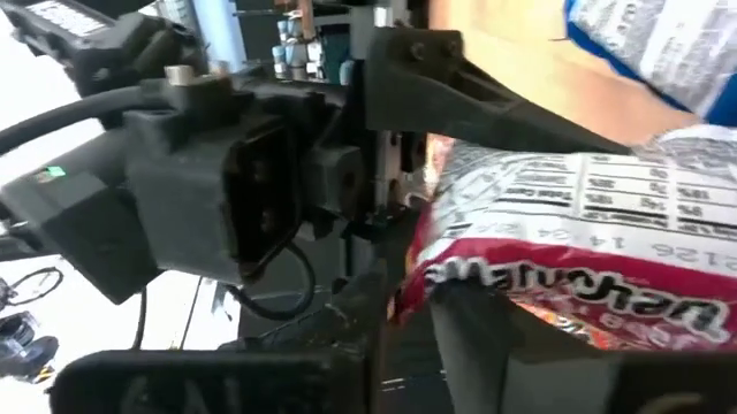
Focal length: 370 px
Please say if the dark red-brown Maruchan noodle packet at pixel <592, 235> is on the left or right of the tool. Right.
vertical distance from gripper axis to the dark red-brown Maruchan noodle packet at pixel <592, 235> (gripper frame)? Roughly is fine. Up by 2 cm.
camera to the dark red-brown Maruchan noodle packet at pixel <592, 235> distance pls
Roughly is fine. About 9 cm.
